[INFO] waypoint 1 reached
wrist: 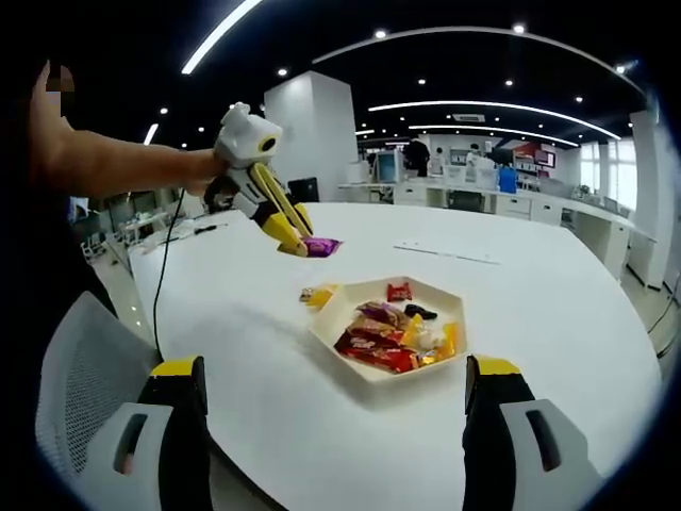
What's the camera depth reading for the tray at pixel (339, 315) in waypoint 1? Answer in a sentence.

Along the camera's viewing axis, the tray at pixel (339, 315) in waypoint 1 is 13.2 inches out.

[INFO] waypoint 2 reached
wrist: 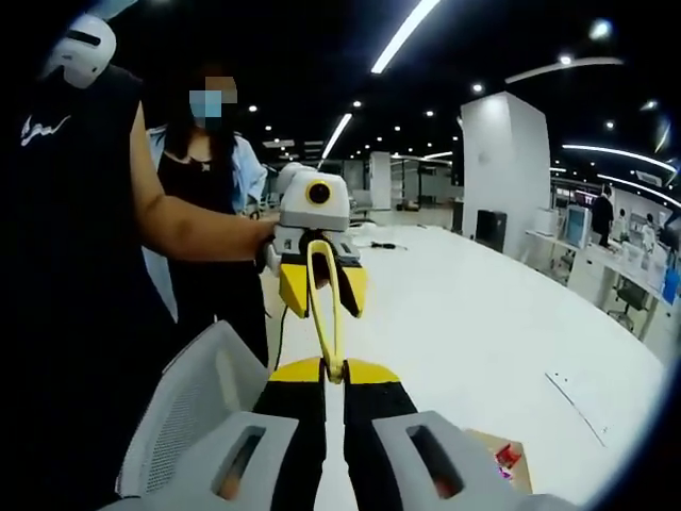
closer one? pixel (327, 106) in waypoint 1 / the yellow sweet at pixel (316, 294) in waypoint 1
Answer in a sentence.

Comparing pixel (327, 106) in waypoint 1 and the yellow sweet at pixel (316, 294) in waypoint 1, the smaller distance from the camera belongs to the yellow sweet at pixel (316, 294) in waypoint 1.

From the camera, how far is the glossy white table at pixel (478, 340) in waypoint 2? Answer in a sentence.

The glossy white table at pixel (478, 340) in waypoint 2 lies at roughly 18.3 inches from the camera.

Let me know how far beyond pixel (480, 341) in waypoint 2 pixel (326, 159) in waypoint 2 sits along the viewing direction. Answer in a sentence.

The camera's distance to pixel (326, 159) in waypoint 2 is greater than its distance to pixel (480, 341) in waypoint 2 by 187.1 inches.

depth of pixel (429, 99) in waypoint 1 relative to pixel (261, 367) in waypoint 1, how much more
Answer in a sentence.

Subtracting the depth of pixel (261, 367) in waypoint 1 from that of pixel (429, 99) in waypoint 1 gives 134.5 inches.

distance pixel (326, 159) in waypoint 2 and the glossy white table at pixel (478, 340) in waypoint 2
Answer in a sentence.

Pixel (326, 159) in waypoint 2 and the glossy white table at pixel (478, 340) in waypoint 2 sit about 216.9 inches from each other.

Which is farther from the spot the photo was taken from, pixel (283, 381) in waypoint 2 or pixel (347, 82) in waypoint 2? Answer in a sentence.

Of pixel (283, 381) in waypoint 2 and pixel (347, 82) in waypoint 2, the one farther from the camera is pixel (347, 82) in waypoint 2.

